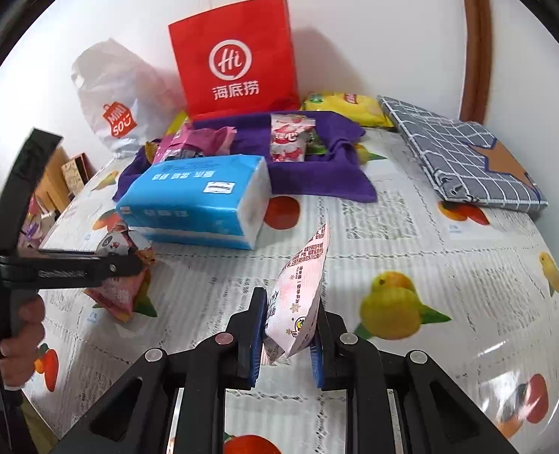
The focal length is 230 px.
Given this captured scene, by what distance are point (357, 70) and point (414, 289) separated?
49.2cm

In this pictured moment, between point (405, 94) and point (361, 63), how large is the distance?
133mm

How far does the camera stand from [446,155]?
262 mm

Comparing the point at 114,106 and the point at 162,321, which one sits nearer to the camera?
the point at 162,321

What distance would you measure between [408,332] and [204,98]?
1.614ft

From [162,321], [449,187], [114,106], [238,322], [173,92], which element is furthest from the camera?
[173,92]

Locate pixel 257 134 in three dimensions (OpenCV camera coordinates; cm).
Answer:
(-4.0, -16.9, 39.7)

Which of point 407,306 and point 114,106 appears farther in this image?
point 114,106

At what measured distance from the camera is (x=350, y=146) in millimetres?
267

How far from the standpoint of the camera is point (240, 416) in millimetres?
109

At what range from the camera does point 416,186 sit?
25.2 centimetres

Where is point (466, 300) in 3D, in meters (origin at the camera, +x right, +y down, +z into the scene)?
(0.160, 0.061, 0.141)

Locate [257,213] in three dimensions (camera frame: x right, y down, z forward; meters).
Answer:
(-0.021, -0.013, 0.218)

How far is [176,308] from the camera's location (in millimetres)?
173

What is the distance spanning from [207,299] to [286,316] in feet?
0.393

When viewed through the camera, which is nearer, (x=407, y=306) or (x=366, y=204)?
(x=407, y=306)

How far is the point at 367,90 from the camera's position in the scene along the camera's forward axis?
44.9 cm

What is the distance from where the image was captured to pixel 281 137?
28.9 centimetres

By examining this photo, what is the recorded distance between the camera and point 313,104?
39.4 cm

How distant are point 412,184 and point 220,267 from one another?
247 millimetres

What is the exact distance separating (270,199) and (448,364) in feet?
0.785

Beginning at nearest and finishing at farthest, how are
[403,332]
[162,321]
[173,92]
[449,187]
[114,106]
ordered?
[403,332] → [162,321] → [449,187] → [114,106] → [173,92]

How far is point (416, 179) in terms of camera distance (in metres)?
0.262
